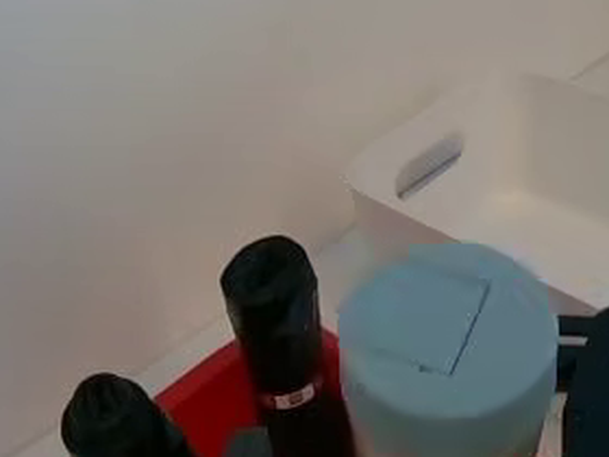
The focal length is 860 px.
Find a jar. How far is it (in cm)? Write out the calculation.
Location: (449, 336)
Edge pixels: (342, 364), (544, 414)
Span in the image = √((544 − 342)² + (414 − 364)²) = 208 px
Physical span ≈ 4.6 cm
Distance = focal length × physical span ÷ span in the image = 860 × 4.6 ÷ 208 = 19.0 cm
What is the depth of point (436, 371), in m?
0.180
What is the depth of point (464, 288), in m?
0.196
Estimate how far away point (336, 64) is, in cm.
61.5
